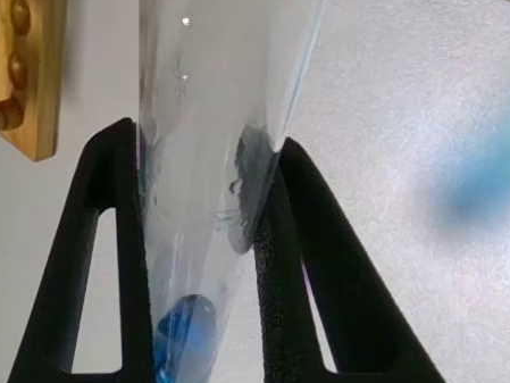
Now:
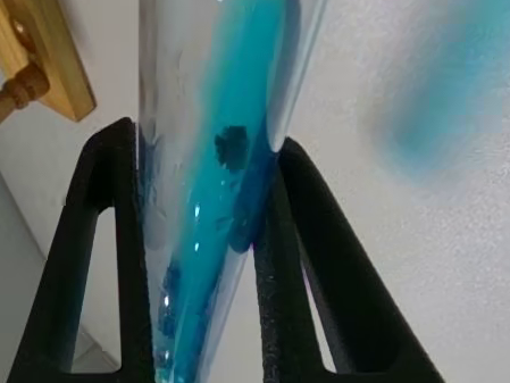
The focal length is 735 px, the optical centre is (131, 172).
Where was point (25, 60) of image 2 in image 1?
[7, 95]
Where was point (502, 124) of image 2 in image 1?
[422, 218]
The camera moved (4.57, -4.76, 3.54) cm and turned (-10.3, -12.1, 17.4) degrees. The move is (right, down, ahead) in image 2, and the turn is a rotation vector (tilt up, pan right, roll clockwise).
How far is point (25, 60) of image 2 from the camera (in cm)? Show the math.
Match in image 1: (7, 95)
Lens distortion: small
With the camera's turn undone = (7, 95) rotated by (10.3, 12.1, -17.4) degrees = (122, -20)
Parallax in x = 122 - 25 = 97 px
Pixels from centre = 122 - 131 = -9 px
Depth = (focal length · move right - pixels from centre · move ahead) / parallax = (735 · 4.57 - (-9) · 3.54) / 97 = (3358.95 - (-31.86)) / 97 = 3390.81 / 97 = 35.0 cm
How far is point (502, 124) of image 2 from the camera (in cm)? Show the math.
Match in image 1: (422, 218)
Lens distortion: small
With the camera's turn undone = (422, 218) rotated by (10.3, 12.1, -17.4) degrees = (605, -43)
Parallax in y = -43 - 124 = -167 px
Pixels from centre = -43 - 172 = -215 px
Depth = (focal length · move down - pixels from centre · move ahead) / parallax = (735 · (-4.76) - (-215) · 3.54) / (-167) = (-3498.6 - (-761.1)) / (-167) = -2737.5 / (-167) = 16.4 cm
